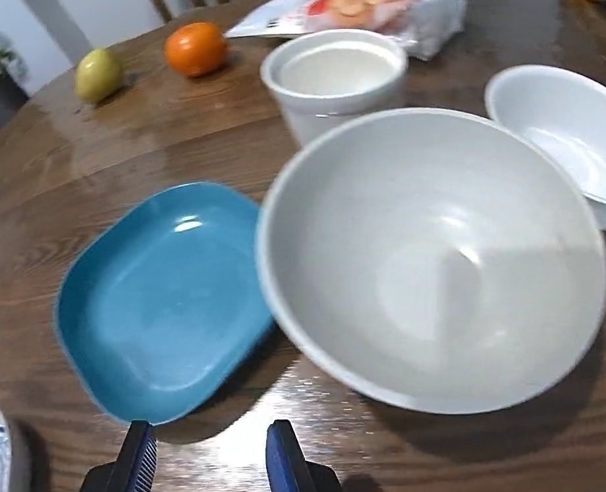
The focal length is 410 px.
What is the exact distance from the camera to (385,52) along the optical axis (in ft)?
0.76

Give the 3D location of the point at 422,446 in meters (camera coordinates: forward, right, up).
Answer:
(0.154, 0.055, -0.081)

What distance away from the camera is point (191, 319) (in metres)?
0.21

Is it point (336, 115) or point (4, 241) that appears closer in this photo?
point (336, 115)

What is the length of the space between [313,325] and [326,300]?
0.03 meters

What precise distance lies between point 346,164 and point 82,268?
0.17 meters

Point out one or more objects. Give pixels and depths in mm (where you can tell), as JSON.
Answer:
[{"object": "large white bowl", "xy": [434, 264], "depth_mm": 197}, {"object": "white ramekin", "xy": [335, 80], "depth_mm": 256}, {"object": "blue plate", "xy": [164, 303], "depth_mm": 220}, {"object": "smaller white bowl", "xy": [579, 139]}]

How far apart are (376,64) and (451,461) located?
0.22 m

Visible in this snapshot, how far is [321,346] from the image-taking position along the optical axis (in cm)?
13.2

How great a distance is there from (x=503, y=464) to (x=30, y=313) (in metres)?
0.31

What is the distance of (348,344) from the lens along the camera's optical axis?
0.15 m

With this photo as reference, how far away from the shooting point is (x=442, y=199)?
0.20 meters

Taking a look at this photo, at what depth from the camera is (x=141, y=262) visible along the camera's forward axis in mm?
240

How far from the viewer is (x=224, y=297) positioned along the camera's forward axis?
21.2cm

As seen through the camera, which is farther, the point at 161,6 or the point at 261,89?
the point at 161,6

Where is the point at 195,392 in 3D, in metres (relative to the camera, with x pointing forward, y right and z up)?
(0.180, -0.050, -0.070)

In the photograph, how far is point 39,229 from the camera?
304 millimetres

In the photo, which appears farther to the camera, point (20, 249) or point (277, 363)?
point (20, 249)
